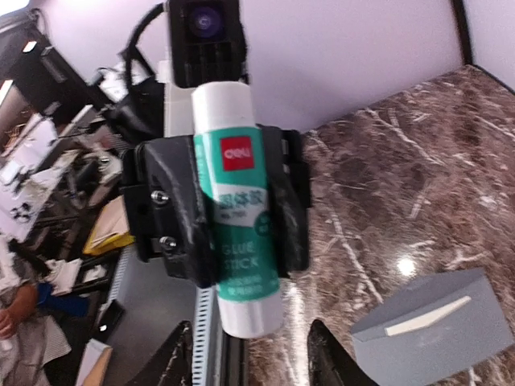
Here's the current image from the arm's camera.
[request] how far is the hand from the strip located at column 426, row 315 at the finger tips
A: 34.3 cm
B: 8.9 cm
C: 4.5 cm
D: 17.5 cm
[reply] A
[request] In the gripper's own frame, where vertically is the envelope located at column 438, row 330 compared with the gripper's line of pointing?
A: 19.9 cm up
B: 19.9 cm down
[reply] B
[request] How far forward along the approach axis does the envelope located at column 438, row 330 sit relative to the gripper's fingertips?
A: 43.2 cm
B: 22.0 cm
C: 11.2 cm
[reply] C
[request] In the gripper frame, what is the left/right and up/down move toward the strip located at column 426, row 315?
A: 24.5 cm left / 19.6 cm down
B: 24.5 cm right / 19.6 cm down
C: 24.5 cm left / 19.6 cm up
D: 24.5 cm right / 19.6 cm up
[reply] B
